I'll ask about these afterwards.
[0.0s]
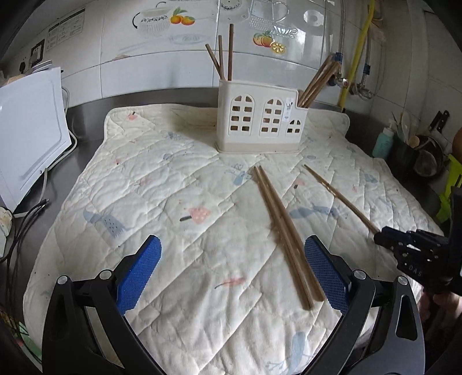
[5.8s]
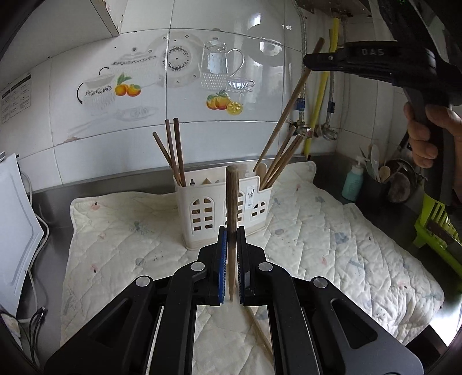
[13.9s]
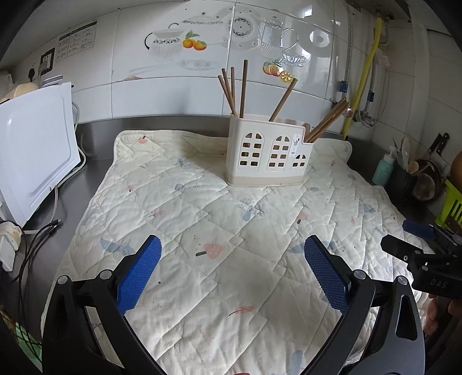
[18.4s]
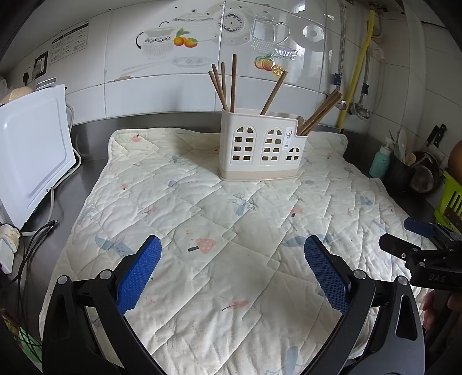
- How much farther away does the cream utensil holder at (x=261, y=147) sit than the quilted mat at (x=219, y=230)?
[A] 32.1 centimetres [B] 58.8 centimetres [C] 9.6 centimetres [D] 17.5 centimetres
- [C] 9.6 centimetres
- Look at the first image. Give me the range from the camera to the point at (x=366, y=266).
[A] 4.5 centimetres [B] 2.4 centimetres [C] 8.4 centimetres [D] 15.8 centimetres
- [D] 15.8 centimetres
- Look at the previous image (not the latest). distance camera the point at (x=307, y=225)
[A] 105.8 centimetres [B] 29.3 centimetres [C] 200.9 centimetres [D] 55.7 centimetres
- [B] 29.3 centimetres
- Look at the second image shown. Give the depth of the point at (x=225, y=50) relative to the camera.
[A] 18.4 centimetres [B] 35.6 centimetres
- [B] 35.6 centimetres
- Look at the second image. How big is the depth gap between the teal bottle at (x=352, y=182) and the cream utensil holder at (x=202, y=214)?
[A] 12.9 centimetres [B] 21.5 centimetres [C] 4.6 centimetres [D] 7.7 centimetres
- [B] 21.5 centimetres
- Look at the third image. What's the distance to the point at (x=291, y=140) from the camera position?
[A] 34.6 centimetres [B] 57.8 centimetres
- [A] 34.6 centimetres
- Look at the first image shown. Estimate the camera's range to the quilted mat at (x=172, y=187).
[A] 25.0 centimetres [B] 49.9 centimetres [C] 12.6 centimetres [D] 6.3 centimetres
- [A] 25.0 centimetres
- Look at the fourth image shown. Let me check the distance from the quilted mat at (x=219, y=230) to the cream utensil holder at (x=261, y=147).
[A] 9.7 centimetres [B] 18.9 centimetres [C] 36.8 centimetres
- [B] 18.9 centimetres
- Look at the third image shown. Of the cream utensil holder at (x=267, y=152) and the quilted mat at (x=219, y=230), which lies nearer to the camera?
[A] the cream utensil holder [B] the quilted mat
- [B] the quilted mat
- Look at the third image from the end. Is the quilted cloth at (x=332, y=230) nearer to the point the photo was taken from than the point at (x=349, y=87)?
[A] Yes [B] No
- [A] Yes
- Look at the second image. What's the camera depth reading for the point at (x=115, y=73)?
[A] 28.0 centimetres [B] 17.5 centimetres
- [A] 28.0 centimetres
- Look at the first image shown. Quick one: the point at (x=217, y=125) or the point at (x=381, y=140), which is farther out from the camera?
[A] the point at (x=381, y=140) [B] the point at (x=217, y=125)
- [A] the point at (x=381, y=140)
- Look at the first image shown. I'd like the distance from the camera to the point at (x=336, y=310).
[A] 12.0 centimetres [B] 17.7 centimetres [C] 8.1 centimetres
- [A] 12.0 centimetres
